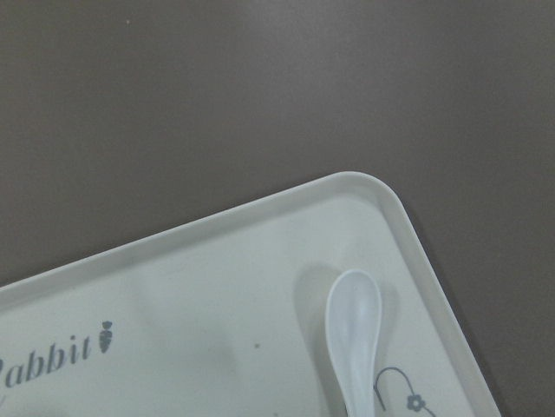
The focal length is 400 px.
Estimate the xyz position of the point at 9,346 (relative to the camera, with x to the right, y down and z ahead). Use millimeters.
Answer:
(-151, 76, 225)

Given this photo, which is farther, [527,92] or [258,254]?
[527,92]

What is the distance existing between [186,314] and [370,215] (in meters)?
0.132

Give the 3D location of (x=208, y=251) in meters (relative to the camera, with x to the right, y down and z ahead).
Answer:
(-0.043, 0.025, 0.250)

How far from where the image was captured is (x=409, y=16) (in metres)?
0.313

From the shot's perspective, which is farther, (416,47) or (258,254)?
(416,47)

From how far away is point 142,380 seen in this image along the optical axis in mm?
228

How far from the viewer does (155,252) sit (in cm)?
24.6

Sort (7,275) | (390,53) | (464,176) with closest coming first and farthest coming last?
(7,275) < (464,176) < (390,53)

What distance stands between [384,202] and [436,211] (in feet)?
0.125

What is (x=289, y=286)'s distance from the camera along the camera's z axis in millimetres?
249

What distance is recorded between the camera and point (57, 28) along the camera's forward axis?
0.929 feet

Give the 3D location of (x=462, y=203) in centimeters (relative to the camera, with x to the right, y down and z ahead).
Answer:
(12.6, -0.5, 27.5)

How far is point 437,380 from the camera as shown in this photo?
24.2 centimetres

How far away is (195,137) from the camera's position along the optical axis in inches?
10.65

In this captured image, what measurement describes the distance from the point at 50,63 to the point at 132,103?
64 mm

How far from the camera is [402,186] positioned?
27.5cm

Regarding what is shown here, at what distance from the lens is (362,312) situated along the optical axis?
0.249m

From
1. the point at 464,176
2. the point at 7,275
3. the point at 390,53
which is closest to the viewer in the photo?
the point at 7,275

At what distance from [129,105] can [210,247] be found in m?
0.112

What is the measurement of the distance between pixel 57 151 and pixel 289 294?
17.4cm

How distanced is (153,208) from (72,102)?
0.306 ft
